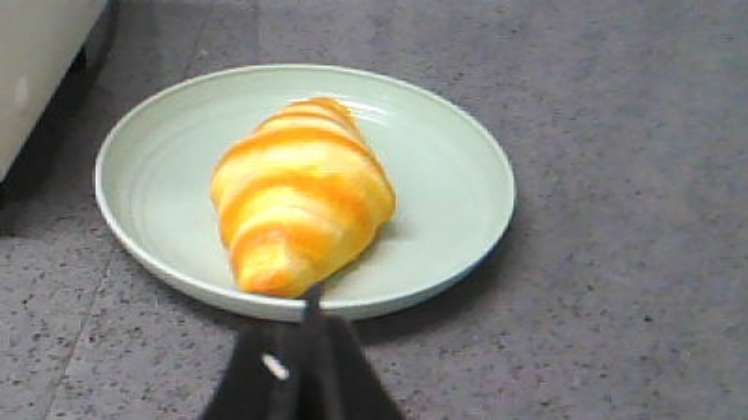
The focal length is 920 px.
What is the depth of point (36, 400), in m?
0.349
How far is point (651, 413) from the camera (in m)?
0.351
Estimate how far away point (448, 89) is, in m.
0.554
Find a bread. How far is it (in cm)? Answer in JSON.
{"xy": [299, 192], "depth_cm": 38.5}
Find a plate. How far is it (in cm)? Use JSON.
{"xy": [445, 164], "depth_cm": 46.5}
